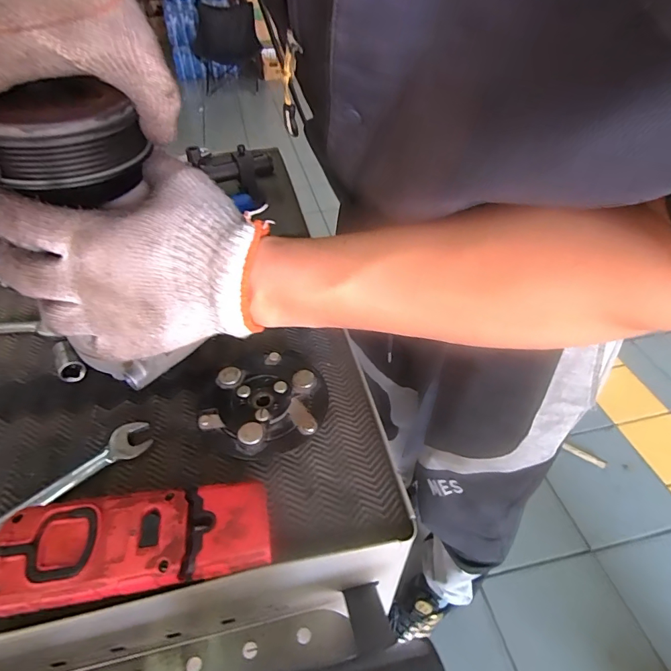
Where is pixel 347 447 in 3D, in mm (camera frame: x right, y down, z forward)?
(9, 85, 319)

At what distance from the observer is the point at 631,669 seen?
34.45 inches

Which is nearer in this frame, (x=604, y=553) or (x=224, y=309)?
(x=224, y=309)

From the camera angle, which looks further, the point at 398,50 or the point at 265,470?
the point at 265,470

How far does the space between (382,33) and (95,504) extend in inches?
11.70

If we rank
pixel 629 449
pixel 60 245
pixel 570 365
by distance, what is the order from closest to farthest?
1. pixel 60 245
2. pixel 570 365
3. pixel 629 449

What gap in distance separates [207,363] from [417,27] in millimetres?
296

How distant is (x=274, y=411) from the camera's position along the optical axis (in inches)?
12.59

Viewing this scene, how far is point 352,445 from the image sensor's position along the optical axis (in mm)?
321

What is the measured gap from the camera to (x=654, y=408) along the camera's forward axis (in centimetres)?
134.6

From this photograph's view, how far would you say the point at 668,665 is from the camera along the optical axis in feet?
2.951

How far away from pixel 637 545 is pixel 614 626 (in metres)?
0.226

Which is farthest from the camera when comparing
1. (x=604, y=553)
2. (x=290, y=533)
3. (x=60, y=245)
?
(x=604, y=553)

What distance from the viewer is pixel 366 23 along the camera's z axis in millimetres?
175

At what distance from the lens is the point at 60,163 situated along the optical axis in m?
0.266

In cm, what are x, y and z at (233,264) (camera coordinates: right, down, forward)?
(-6.0, -4.1, 24.2)

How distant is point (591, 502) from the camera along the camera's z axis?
1132 mm

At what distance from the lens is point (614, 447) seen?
4.024 ft

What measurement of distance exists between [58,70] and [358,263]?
208 millimetres

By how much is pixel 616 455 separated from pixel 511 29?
4.511 feet

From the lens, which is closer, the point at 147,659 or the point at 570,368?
the point at 147,659

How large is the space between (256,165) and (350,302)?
43.3 cm

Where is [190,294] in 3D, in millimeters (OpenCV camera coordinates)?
(-88, -25, 253)
